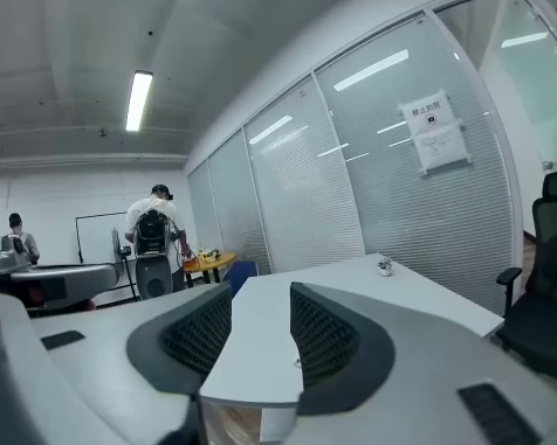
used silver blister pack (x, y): not found
table pixel: 260,356
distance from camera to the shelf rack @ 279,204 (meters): not in frame
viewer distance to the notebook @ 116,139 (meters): notebook not found
